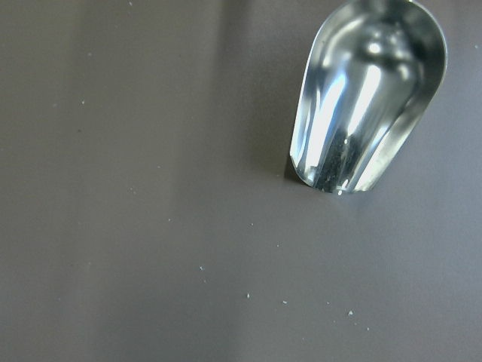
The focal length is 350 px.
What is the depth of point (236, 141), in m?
0.288
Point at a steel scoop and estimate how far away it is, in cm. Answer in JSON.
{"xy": [375, 71], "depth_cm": 27.4}
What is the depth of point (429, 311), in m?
0.271
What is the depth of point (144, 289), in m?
0.276
